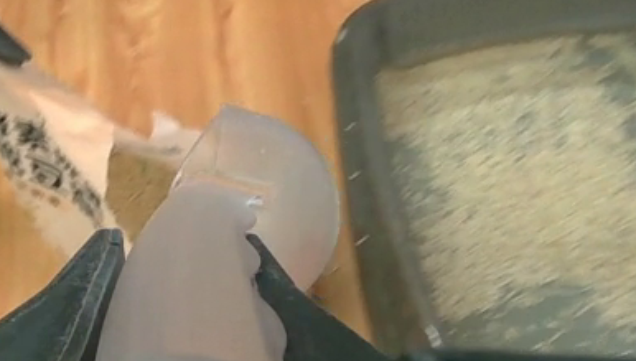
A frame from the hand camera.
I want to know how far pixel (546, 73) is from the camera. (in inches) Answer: Estimated at 23.7 inches.
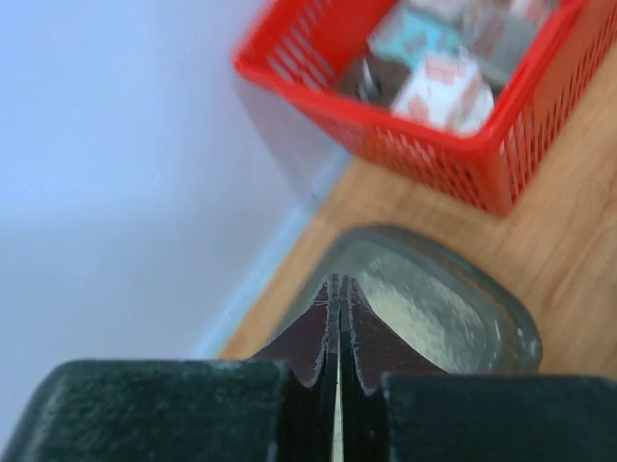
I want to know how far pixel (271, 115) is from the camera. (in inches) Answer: Estimated at 22.0 inches.
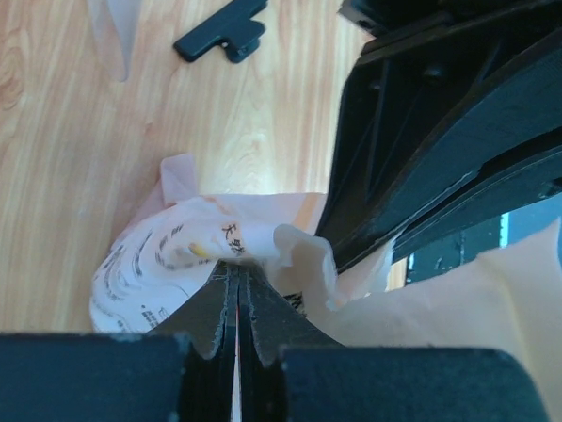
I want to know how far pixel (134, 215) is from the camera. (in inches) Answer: Estimated at 11.6 inches.
